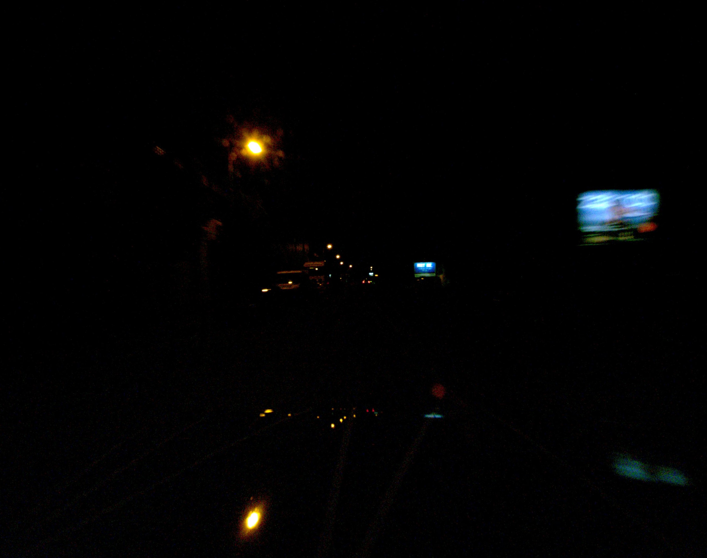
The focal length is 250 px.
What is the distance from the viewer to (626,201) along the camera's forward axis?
11.4 m

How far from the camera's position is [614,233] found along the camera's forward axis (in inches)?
451

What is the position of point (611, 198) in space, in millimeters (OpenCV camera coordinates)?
(11774, -3805, 11398)

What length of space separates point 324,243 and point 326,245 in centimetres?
82

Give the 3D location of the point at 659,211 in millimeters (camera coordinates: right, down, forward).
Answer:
(13915, -3202, 11355)

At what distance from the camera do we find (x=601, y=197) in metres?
11.4

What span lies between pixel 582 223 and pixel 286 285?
15.6 metres

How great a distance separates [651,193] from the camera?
11385mm

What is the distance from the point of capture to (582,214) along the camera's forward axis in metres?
11.4

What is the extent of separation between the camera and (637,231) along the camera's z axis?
11.5 meters

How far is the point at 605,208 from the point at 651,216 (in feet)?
7.11

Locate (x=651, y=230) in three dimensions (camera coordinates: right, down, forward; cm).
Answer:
(1368, -238, 1146)

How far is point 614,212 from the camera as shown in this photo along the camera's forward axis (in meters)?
11.4

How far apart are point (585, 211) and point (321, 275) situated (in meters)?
20.3

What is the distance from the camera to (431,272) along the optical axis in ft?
142

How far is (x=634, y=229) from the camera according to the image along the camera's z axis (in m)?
11.4
